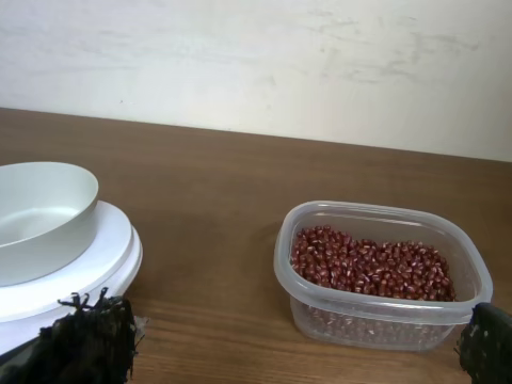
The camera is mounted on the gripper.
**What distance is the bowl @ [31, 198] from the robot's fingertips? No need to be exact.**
around 13 in

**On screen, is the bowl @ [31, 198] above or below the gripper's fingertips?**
above

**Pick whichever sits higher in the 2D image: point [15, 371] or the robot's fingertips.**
the robot's fingertips

